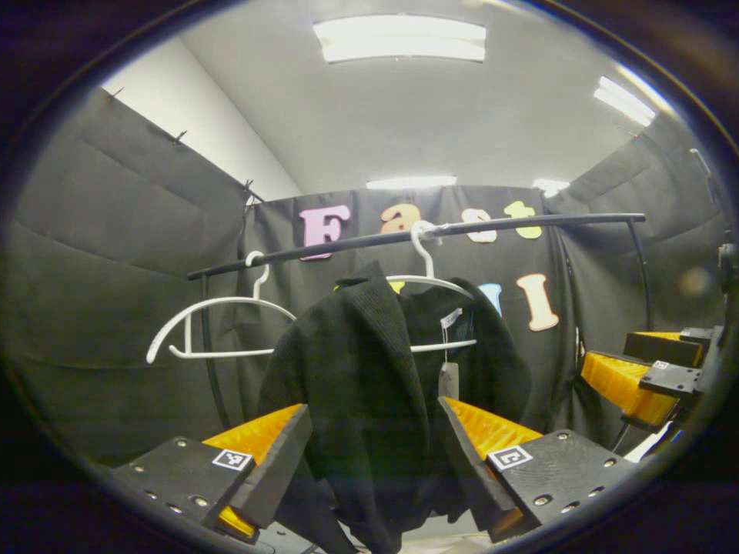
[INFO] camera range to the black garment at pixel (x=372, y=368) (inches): 8.1
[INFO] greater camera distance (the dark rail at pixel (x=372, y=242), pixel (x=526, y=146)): pixel (x=526, y=146)
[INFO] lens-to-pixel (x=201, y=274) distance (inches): 17.6
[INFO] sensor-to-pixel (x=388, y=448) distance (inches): 7.0
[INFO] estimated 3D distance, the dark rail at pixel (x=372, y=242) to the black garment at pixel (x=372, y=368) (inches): 8.9
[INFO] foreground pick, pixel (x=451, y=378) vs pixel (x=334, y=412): pixel (x=334, y=412)
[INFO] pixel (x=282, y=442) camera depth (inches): 3.5
